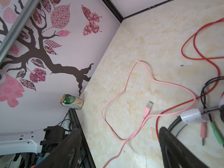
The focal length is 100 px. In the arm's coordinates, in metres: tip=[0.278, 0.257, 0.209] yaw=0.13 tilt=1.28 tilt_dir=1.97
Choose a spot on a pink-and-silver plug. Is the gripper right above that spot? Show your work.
Pink-and-silver plug: at (147, 109)
Spot straight below the gripper: (179, 150)
Error right in the picture ≈ -0.051 m
Error up in the picture ≈ 0.098 m
Picture right, in the arm's axes = (cos(yaw), sin(yaw)) = (cos(0.13), sin(0.13)) = (0.992, 0.130)
Picture up, in the arm's axes = (-sin(yaw), cos(yaw)) = (-0.130, 0.992)
Move = error right × picture right + error up × picture up = -0.051 × (0.992, 0.130) + 0.098 × (-0.130, 0.992) = (-0.063, 0.091) m
Target = tip + move = (0.278, 0.257) + (-0.063, 0.091) = (0.215, 0.348) m
Length of the move = √((-0.063)² + 0.091²) = 0.111 m
Lined up (within 0.02 m)? 0.111 ≥ 0.02, so no
